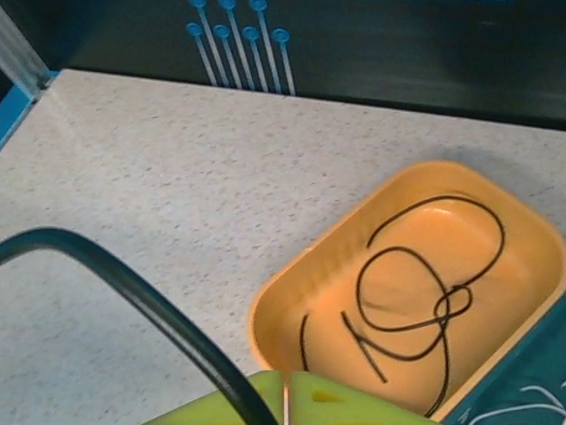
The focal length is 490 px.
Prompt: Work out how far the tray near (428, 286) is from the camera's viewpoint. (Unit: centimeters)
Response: About 44.0 cm from the camera.

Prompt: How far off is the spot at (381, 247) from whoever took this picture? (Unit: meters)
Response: Depth: 0.466 m.

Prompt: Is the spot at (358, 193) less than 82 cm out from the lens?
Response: yep

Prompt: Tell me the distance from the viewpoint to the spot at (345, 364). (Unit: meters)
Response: Approximately 0.416 m.

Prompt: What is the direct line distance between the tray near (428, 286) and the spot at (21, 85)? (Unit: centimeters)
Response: It comes to 66.6 cm.

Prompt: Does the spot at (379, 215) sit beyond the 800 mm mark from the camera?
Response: nope

